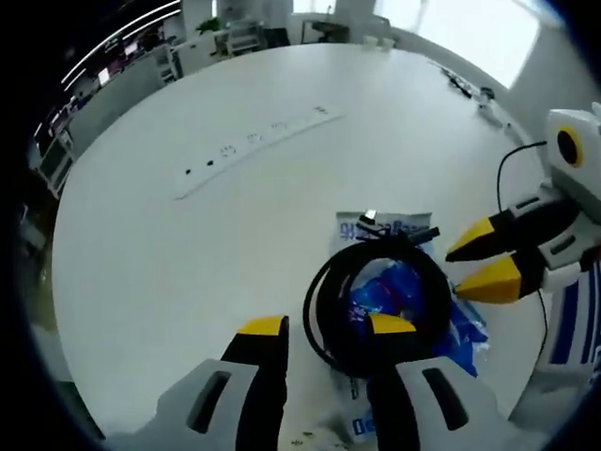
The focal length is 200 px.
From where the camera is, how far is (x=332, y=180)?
22.8cm

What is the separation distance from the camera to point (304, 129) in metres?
0.269

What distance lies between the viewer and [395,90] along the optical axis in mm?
394

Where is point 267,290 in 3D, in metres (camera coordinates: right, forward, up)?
(-0.048, 0.167, -0.052)

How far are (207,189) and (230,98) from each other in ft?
0.823

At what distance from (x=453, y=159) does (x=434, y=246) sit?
20.2 centimetres

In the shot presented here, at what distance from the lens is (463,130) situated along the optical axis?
1.174ft

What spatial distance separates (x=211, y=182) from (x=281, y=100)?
218mm

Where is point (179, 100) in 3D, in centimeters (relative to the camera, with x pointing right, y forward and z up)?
(-35.3, 32.0, 33.0)

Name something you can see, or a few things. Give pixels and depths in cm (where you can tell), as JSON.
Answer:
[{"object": "white counter", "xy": [188, 263], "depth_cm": 16.8}, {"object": "power strip", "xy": [258, 150], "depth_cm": 24.1}, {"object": "coiled black cable", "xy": [376, 301]}]

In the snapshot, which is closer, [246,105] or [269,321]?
[269,321]

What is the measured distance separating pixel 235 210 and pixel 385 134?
254 millimetres

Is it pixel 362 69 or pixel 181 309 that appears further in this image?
pixel 362 69

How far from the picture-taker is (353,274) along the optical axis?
0.142 m

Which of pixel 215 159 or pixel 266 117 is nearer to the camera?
pixel 215 159

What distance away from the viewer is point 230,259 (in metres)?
0.176

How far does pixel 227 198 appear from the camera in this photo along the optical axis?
0.205m

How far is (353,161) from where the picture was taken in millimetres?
246
